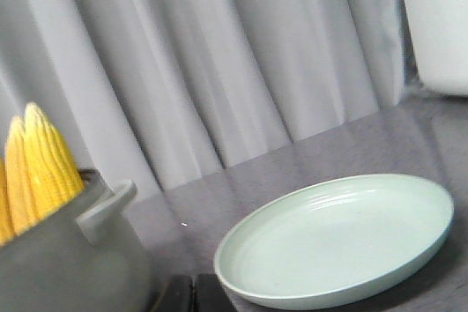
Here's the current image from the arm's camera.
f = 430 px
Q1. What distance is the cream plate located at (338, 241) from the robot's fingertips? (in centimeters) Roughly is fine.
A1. 29 cm

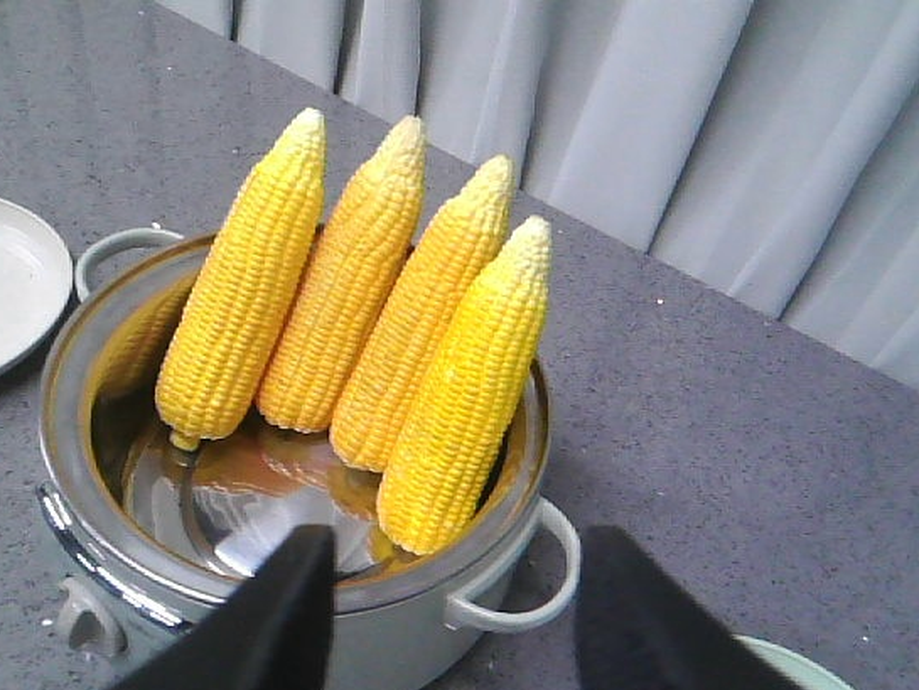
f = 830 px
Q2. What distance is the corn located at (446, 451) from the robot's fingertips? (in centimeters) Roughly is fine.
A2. 28 cm

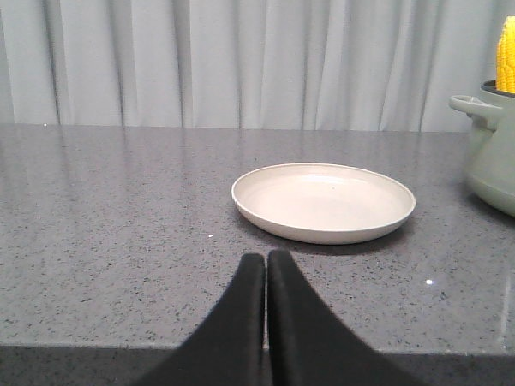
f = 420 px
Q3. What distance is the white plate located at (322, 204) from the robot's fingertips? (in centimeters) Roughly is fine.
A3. 37 cm

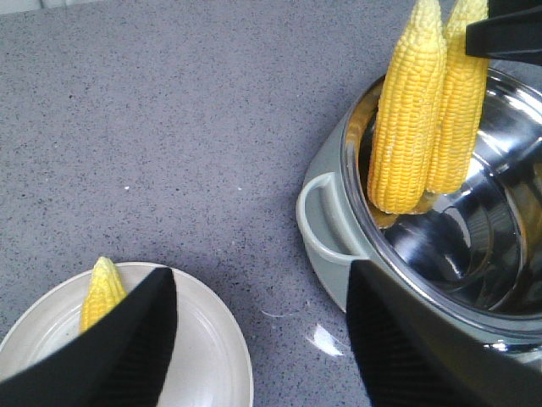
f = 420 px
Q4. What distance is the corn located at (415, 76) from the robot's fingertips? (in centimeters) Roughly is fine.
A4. 24 cm

